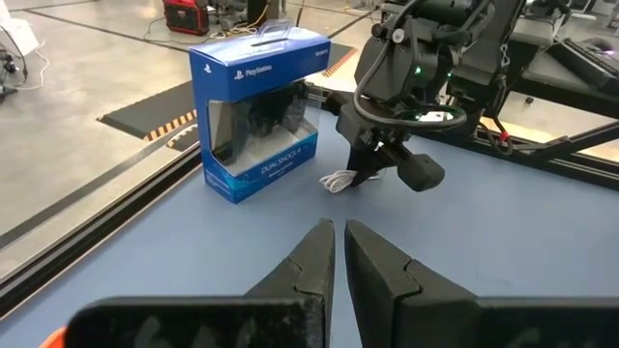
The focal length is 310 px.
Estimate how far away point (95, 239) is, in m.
0.349
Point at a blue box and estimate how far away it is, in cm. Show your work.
Location: (256, 130)
Endpoints: (257, 33), (276, 179)
Size in the image = √((276 − 257)² + (179 − 33)²) = 147 px
Real size ≈ 20.5 cm
Depth = focal length × real size ÷ size in the image = 310 × 20.5 ÷ 147 = 43.2 cm
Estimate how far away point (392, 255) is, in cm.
7.6
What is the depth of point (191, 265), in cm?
34.6
